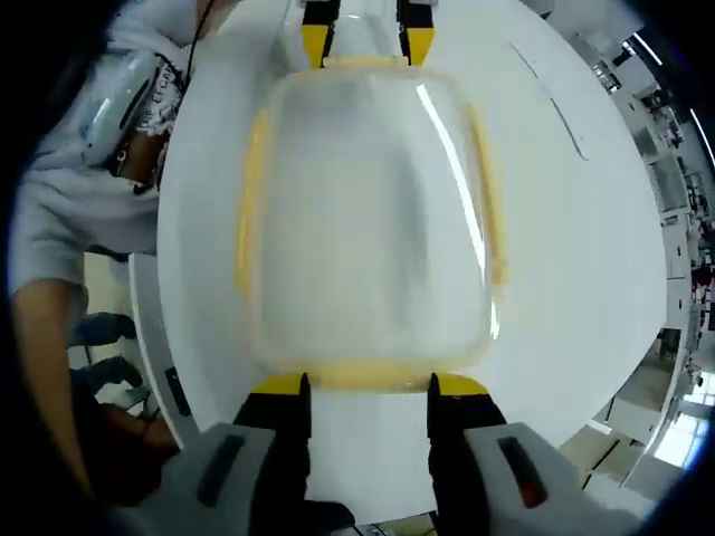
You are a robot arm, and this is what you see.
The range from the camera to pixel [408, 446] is 178 millimeters.
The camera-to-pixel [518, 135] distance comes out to 210 millimeters.
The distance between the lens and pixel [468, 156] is 198 millimeters.
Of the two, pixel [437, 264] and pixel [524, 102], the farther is pixel [524, 102].
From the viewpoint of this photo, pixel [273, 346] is 173 millimeters away.
